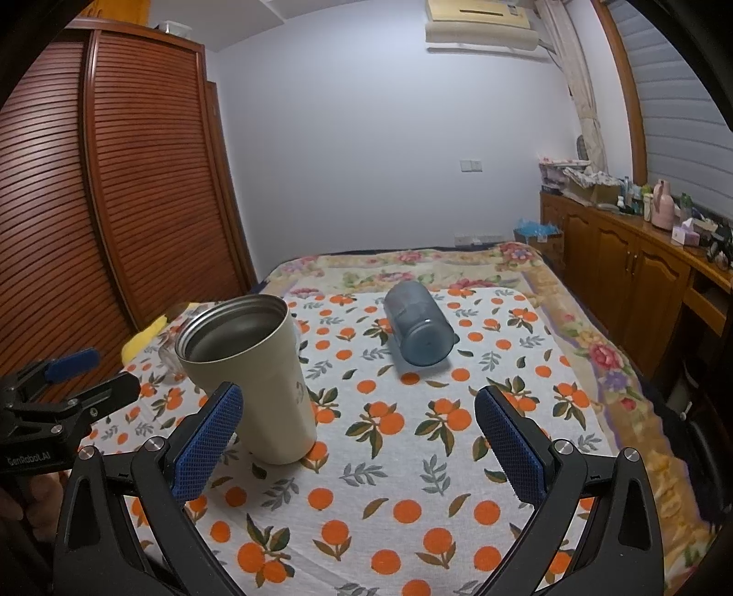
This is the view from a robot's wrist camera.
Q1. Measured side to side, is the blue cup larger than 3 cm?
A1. yes

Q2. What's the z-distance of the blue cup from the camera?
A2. 29.3 cm

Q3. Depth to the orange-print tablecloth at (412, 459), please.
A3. 21.2 cm

